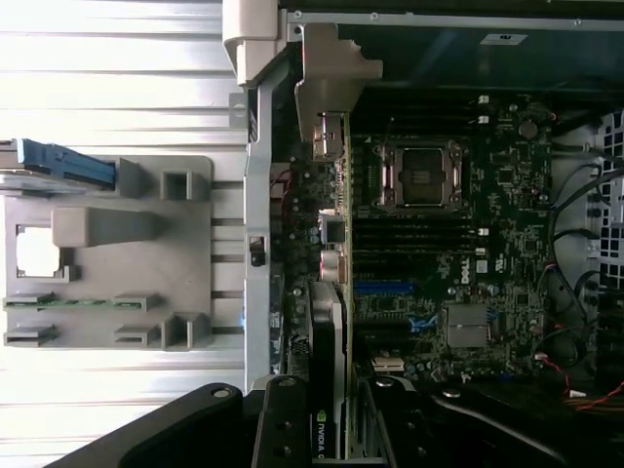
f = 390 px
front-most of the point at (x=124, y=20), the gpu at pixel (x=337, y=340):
the gpu at pixel (x=337, y=340)
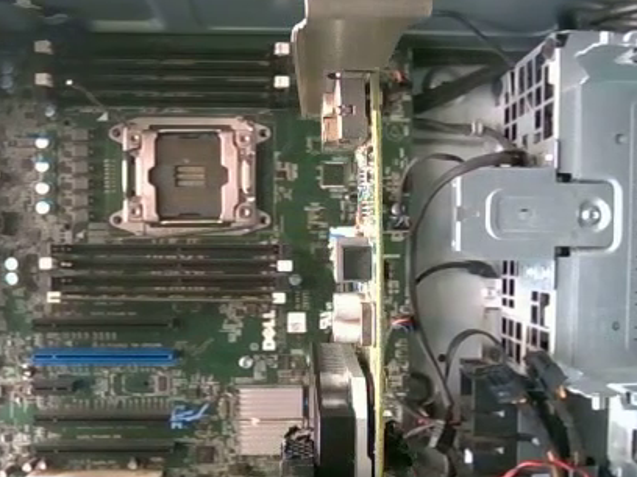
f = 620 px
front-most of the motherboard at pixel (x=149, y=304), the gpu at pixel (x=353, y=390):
the gpu
